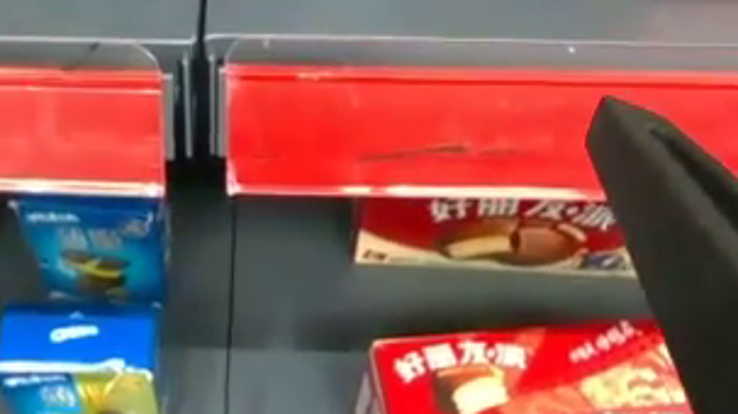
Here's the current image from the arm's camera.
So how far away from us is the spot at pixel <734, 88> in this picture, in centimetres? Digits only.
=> 25.1
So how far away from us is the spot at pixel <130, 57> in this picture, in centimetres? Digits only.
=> 23.0
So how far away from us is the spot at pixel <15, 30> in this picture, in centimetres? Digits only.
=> 22.7
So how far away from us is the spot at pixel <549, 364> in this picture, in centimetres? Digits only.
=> 51.8
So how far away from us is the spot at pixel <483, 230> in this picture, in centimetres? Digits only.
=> 62.7
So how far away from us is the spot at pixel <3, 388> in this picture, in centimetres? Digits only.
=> 45.9
